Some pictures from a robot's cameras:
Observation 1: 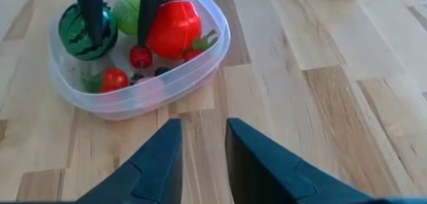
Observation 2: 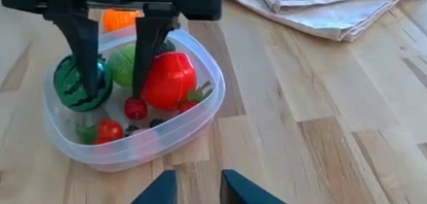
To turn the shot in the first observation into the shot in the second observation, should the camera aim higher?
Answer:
yes
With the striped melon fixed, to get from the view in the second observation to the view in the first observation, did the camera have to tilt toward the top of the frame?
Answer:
no
